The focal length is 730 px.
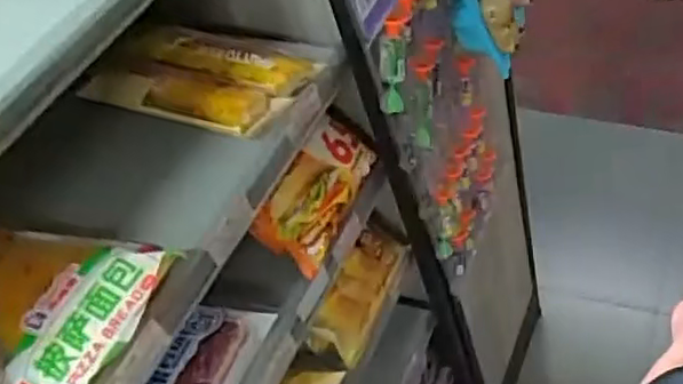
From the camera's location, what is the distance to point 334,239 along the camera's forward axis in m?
0.79

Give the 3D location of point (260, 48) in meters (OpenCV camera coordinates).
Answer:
(-0.071, -0.135, 0.712)

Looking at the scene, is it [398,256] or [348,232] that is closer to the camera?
[348,232]

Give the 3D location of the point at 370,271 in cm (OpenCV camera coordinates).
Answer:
(4.0, 9.9, 92.4)

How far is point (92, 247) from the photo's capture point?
0.63 meters

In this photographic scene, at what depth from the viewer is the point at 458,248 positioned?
95.9cm

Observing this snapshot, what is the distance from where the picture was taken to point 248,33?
78.7cm

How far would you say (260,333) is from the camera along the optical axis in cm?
74.1

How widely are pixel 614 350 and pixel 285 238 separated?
1100 mm

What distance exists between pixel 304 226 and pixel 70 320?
9.57 inches

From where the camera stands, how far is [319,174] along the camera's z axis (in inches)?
29.68

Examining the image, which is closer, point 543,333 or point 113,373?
point 113,373

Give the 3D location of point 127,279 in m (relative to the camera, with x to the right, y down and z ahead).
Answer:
(-0.148, 0.063, 0.587)

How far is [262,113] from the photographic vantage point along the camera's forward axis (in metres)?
0.68

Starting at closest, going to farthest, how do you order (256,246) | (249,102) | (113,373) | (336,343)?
1. (113,373)
2. (249,102)
3. (256,246)
4. (336,343)

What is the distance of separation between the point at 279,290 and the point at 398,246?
0.666 feet

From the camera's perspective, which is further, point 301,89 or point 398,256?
point 398,256

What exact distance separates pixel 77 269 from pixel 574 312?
1.34m

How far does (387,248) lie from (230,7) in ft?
1.15

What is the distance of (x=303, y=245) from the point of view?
0.77 m

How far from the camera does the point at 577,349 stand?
159.1 centimetres

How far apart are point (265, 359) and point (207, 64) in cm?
28.4

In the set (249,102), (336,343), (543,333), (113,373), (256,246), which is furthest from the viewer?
(543,333)
